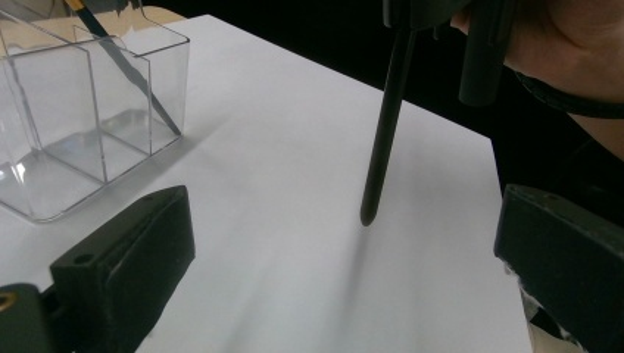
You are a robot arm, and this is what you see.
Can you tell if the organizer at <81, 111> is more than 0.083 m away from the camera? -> Yes.
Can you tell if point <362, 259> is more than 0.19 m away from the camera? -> Yes.
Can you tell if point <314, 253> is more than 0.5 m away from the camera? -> No.
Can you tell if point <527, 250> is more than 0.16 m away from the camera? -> No.
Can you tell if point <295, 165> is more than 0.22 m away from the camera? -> Yes.
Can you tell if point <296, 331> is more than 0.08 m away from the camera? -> Yes.
